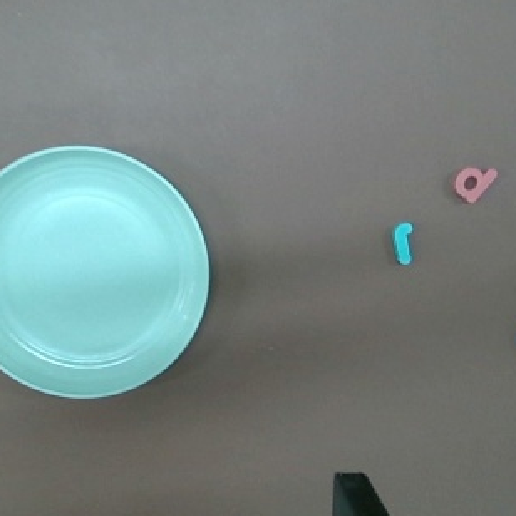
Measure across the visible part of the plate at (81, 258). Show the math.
True size ≈ 19.6 cm
Edges: (80, 146), (80, 397)
Size in the image = 397 - 146 = 251 px
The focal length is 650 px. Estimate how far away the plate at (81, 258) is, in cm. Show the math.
Depth = focal length · true size / size in the image = 650 · 19.6 / 251 = 50.8 cm
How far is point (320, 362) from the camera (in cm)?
53.8
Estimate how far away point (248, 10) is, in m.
0.500
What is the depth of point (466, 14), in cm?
50.3
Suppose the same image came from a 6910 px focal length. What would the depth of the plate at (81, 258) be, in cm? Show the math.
Depth = focal length · true size / size in the image = 6910 · 19.6 / 251 = 539.6 cm
